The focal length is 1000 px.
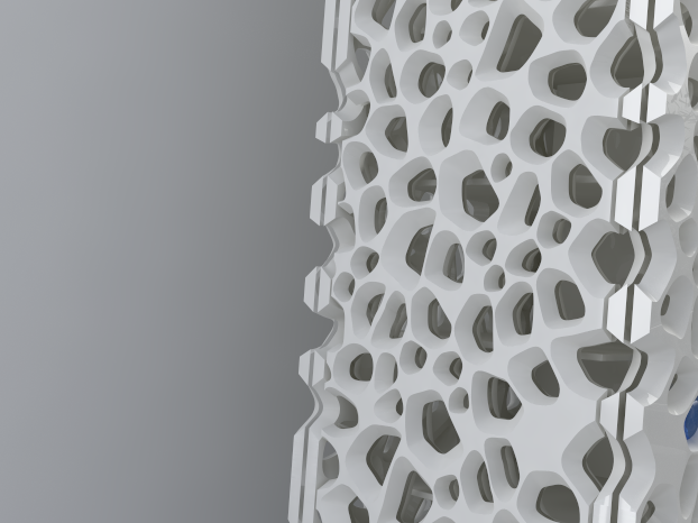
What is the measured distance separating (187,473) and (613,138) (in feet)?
7.22

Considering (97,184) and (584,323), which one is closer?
(584,323)

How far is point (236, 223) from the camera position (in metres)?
4.34

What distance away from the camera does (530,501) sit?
2.62 meters

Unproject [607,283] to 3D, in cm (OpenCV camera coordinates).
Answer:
(66, 6, 251)

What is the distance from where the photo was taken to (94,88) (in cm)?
386

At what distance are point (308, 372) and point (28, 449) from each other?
1188mm

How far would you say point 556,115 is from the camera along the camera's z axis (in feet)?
8.60

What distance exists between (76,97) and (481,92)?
1.71 meters

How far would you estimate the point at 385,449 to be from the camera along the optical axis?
355 cm

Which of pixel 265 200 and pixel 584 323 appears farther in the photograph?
pixel 265 200

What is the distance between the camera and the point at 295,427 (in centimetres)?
461

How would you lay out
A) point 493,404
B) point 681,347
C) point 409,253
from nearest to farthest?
point 681,347
point 493,404
point 409,253

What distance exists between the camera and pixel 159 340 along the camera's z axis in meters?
4.09

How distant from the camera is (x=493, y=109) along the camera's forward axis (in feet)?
9.55

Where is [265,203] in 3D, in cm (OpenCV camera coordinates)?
(-37, -25, 445)

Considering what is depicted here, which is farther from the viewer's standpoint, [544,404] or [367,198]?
[367,198]

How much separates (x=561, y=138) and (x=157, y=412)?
6.37 ft

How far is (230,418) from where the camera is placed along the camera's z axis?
4.35 m

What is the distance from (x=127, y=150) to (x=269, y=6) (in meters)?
0.97

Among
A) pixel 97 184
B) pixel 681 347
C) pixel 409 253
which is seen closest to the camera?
pixel 681 347

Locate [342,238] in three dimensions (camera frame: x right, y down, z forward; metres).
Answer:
(-0.02, -0.07, 3.27)

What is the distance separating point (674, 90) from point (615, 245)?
115 cm
